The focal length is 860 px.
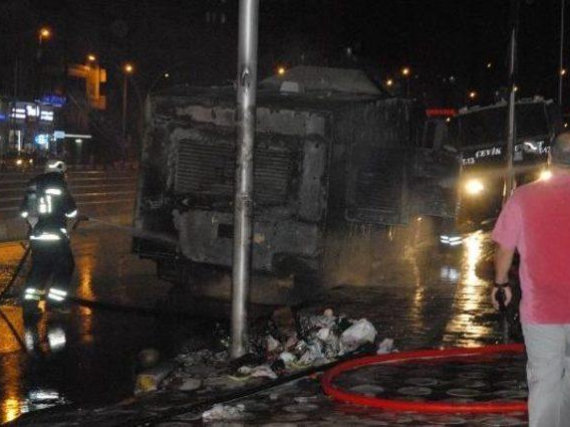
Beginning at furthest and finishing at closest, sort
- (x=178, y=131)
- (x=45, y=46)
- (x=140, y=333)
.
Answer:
(x=45, y=46) → (x=178, y=131) → (x=140, y=333)

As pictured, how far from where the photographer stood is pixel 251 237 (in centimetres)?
682

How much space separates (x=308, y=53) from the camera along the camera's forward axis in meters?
78.7

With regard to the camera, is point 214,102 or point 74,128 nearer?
point 214,102

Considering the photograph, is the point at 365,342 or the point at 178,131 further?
the point at 178,131

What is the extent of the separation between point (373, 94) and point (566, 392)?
8.38m

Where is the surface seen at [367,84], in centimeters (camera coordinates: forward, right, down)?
(1252, 119, -188)

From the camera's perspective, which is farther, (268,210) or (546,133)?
(546,133)

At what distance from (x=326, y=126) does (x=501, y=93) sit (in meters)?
15.3

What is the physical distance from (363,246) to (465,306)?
2123 millimetres

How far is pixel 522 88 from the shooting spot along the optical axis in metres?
58.3

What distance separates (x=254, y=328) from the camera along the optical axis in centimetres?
827

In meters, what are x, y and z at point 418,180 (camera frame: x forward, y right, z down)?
(11.51, 1.77, -0.44)

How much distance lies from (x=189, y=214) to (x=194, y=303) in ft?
3.80

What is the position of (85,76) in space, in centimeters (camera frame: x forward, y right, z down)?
(7755, -1803, -1241)

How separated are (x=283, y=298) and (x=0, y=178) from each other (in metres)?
20.6

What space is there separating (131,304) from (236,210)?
4314mm

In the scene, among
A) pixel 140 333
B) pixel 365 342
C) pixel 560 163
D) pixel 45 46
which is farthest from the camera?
pixel 45 46

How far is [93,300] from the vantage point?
10754 millimetres

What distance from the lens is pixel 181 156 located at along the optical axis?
34.5 ft

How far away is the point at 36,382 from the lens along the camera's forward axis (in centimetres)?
681

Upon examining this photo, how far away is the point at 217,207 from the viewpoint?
33.6 ft

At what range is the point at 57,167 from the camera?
1013 cm
